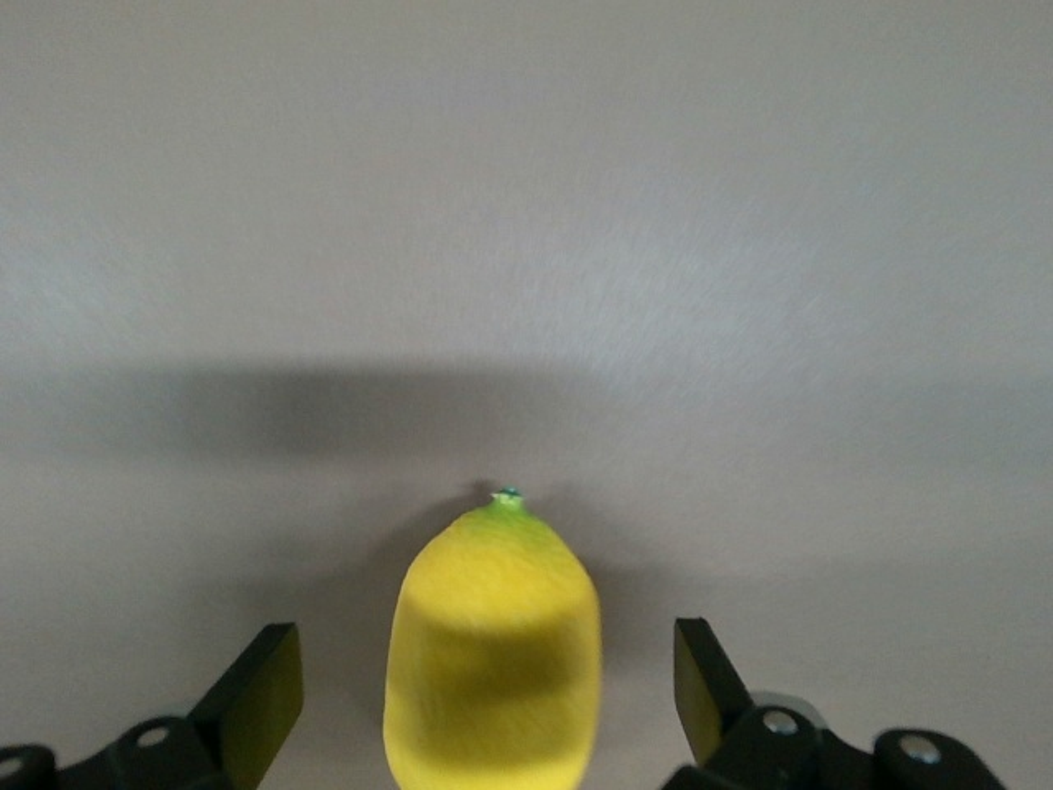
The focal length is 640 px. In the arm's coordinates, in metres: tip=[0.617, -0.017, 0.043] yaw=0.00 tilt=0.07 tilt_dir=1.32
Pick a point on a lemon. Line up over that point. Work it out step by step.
Lemon: at (491, 690)
Where the gripper would land: (488, 629)
Gap right in the image ≈ 0.002 m
Gap up in the image ≈ -0.006 m
Image right, in the arm's axes = (cos(yaw), sin(yaw)) = (cos(0.00), sin(0.00)) = (1.000, 0.000)
Image up, in the arm's axes = (-sin(yaw), cos(yaw)) = (0.000, 1.000)
Move = gap right × image right + gap up × image up = 0.002 × (1.000, 0.000) + (-0.006) × (0.000, 1.000) = (0.002, -0.006) m
Target = tip + move = (0.617, -0.017) + (0.002, -0.006) = (0.619, -0.023) m
Distance to move = √(0.002² + (-0.006)²) = 0.006 m
Lined up before the move (within 0.02 m)? 0.006 < 0.02, so yes
